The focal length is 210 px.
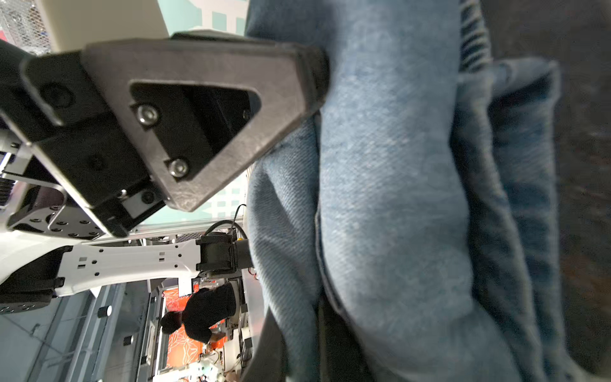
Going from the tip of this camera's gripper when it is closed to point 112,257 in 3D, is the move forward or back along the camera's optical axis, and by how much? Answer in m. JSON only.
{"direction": "forward", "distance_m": 0.283}

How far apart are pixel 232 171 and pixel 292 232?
3.1 cm

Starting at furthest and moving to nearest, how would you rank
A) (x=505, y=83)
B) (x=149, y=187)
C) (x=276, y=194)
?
(x=149, y=187) > (x=276, y=194) > (x=505, y=83)

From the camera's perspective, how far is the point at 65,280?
0.333m

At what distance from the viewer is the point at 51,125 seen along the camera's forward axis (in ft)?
0.230

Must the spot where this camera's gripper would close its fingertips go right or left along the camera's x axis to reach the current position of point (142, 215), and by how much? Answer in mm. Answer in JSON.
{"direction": "left", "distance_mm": 83}

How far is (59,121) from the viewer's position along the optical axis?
69mm

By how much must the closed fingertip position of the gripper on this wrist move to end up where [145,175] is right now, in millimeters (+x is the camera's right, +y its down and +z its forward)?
(-71, -56, 2)

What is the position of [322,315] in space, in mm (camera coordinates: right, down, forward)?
(7, 43, 76)

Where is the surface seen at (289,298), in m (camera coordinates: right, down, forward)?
(-0.004, 0.037, 0.078)

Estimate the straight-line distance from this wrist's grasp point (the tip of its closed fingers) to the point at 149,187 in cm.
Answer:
9.1

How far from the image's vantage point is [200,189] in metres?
0.093

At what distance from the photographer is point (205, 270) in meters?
0.414

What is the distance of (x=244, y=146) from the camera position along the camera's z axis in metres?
0.073

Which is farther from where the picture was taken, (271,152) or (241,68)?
(271,152)

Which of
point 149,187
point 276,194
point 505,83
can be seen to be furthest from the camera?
point 149,187

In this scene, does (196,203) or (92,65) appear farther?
(196,203)

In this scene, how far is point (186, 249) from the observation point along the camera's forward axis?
1.392 ft

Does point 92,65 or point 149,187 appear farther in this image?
point 149,187

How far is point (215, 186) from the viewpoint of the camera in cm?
9.0

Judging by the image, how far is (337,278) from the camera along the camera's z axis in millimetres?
72

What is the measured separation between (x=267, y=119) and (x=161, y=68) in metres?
0.037

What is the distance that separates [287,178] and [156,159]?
2.12 inches

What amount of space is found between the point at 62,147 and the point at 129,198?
0.033m

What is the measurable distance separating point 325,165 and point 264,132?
0.021 meters

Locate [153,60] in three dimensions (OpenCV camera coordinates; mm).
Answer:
(-46, -36, 66)
